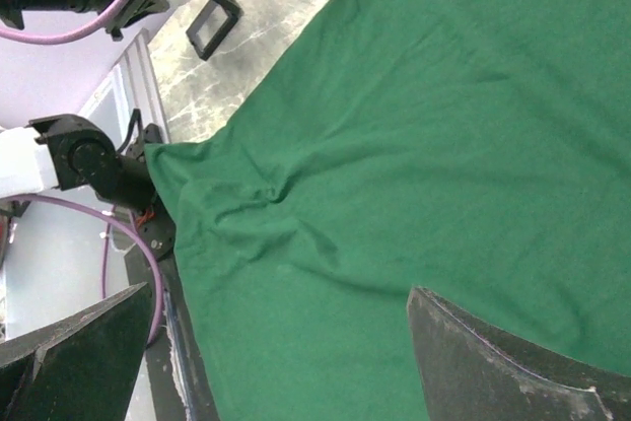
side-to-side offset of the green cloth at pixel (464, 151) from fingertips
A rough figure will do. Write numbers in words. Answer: Thirteen centimetres to the right
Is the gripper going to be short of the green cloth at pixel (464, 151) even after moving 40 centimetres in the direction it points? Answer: No
